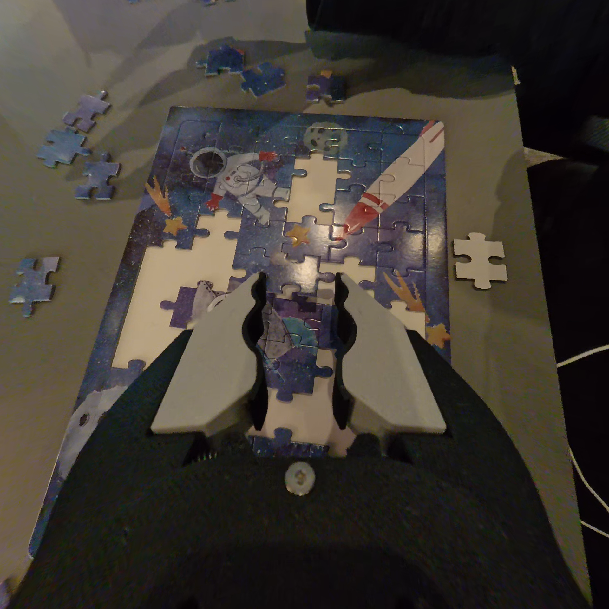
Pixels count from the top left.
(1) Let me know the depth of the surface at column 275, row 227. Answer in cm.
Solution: 17.5
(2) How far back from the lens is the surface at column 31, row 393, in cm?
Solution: 15.2
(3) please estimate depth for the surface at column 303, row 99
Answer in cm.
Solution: 20.4
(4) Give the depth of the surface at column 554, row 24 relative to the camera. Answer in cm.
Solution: 17.4
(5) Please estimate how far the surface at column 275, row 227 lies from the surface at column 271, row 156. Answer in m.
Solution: 0.061
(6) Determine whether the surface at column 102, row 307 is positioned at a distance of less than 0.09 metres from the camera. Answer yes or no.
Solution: no
